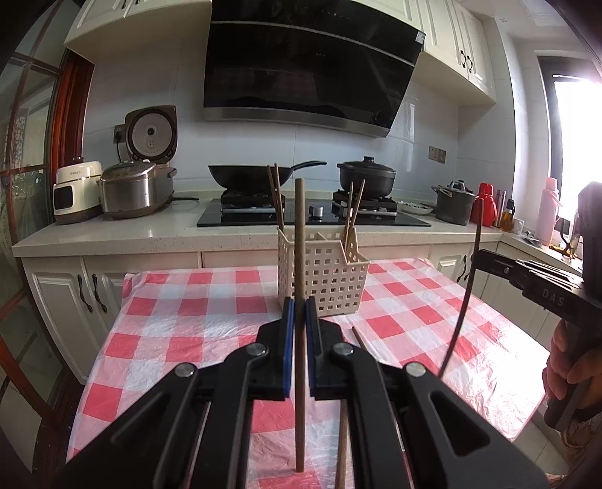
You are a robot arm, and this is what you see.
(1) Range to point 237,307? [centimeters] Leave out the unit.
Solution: 41.3
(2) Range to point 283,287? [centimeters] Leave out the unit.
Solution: 39.1
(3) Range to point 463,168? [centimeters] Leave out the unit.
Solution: 129.2
